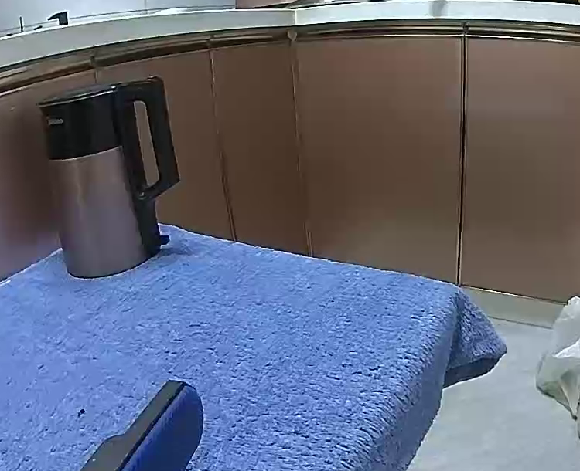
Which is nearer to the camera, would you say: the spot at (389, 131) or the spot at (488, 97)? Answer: Looks like the spot at (488, 97).
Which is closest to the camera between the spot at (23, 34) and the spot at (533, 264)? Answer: The spot at (23, 34) is nearer the lens.
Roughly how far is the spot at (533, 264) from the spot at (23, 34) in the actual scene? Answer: Somewhere around 114.7 cm.
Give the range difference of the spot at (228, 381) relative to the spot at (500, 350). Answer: My estimate is -11.4 cm.
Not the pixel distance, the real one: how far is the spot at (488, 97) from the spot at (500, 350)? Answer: Best guess: 65.9 cm.
